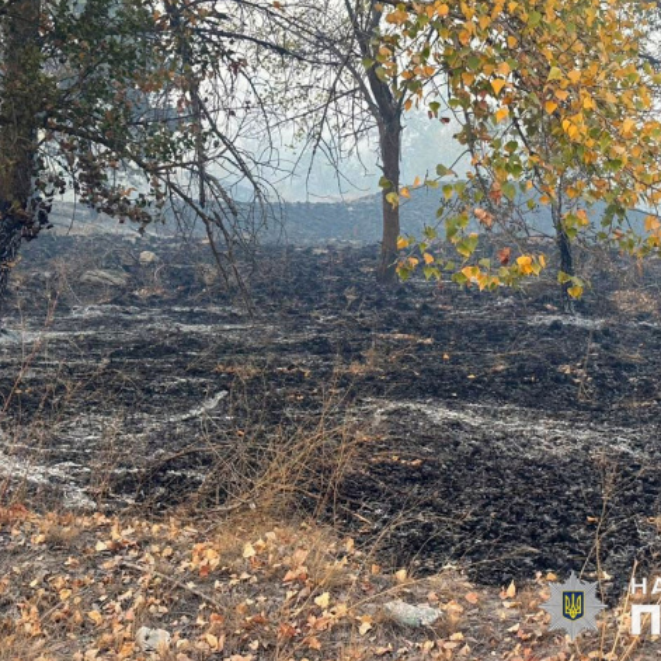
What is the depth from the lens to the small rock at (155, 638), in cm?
446.9
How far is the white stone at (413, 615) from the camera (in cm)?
474.6
